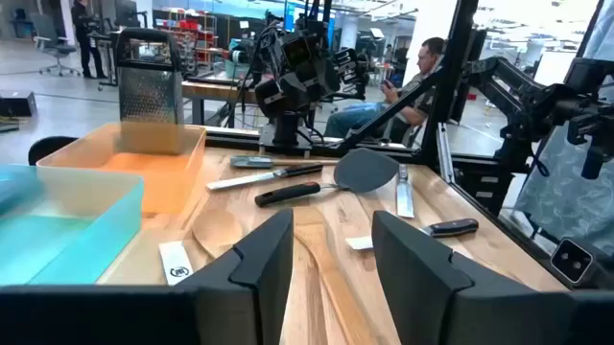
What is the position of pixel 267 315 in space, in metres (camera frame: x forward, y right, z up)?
(0.066, -0.009, -0.030)

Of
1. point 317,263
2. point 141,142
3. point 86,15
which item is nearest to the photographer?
point 317,263

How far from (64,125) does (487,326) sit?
156.37 inches

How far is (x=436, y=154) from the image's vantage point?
75.5cm

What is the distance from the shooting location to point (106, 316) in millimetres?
36

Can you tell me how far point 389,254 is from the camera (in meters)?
0.09

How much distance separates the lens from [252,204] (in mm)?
474

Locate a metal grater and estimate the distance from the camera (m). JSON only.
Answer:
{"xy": [149, 91], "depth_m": 0.625}

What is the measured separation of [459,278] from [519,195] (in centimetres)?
102.4

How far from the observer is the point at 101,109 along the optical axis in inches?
146.76

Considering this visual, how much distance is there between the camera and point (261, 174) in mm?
562

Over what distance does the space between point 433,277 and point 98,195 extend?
45.1 centimetres

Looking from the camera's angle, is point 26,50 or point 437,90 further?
point 26,50

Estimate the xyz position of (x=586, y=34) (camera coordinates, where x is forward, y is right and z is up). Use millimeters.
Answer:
(2055, 1852, 940)

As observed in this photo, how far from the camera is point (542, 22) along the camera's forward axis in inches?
121.98

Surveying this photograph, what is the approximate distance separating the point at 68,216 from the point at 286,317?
32.4cm

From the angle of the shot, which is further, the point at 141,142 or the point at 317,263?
the point at 141,142

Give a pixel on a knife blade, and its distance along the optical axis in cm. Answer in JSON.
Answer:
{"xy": [175, 265], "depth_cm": 32.8}

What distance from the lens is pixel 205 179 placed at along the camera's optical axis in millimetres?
540
